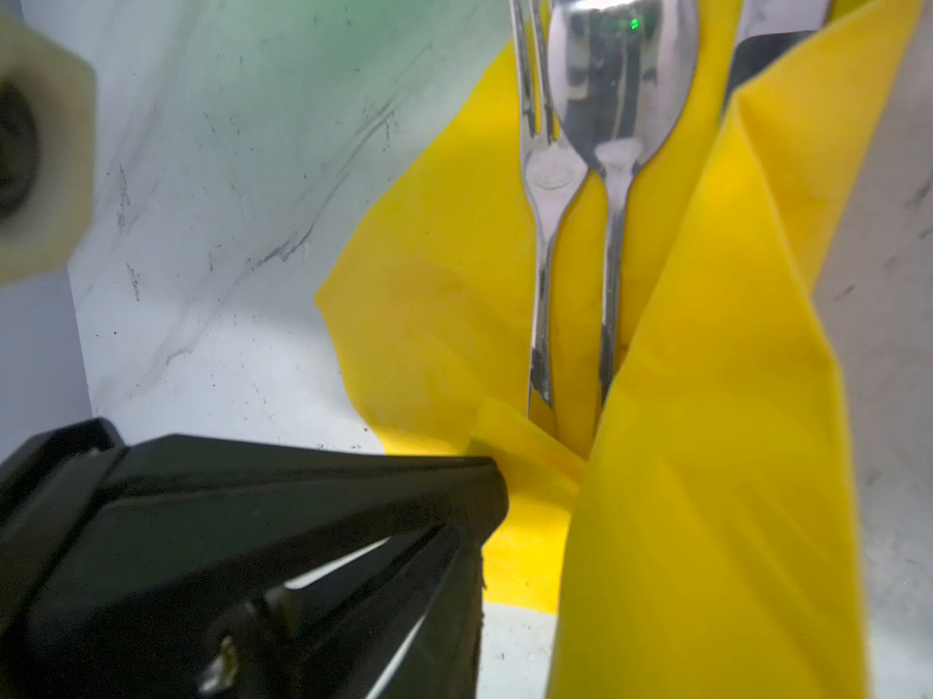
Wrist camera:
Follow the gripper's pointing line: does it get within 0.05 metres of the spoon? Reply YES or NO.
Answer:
NO
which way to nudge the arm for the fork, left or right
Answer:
right
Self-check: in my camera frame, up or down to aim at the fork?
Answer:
up
